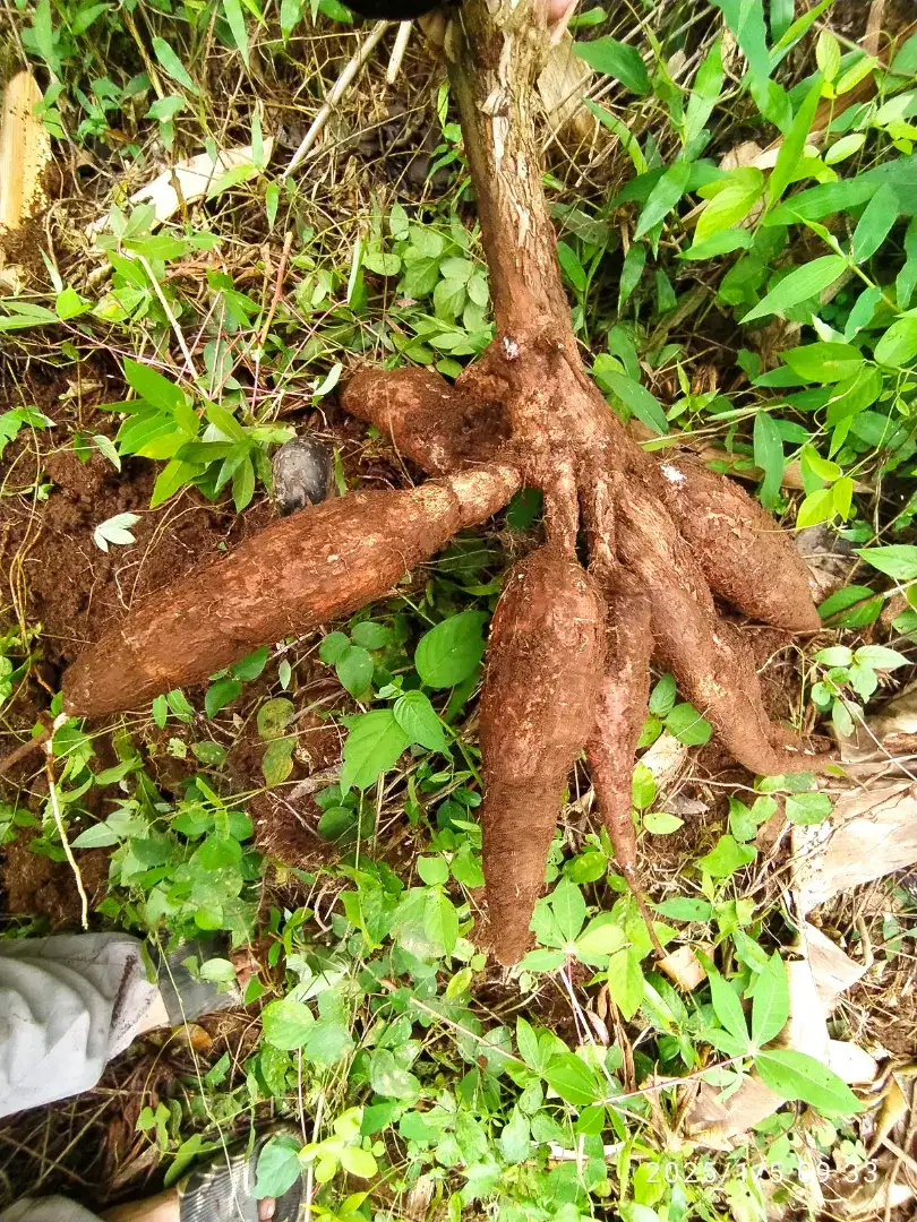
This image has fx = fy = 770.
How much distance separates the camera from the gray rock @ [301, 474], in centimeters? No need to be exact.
Approx. 56 cm.
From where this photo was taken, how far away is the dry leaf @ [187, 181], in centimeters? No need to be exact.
Approx. 60 cm.
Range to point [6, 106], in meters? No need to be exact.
Approx. 0.62 m.
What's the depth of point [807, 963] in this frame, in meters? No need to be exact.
Approx. 0.63 m.
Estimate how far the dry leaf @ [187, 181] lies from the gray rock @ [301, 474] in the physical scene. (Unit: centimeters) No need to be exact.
Approx. 26 cm.
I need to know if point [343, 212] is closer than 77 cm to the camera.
Yes.
